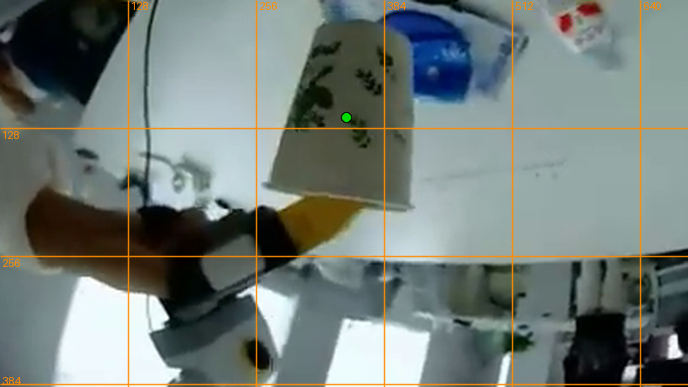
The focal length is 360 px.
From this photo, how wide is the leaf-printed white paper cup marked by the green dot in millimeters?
54 mm.
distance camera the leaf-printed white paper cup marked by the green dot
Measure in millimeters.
146 mm.
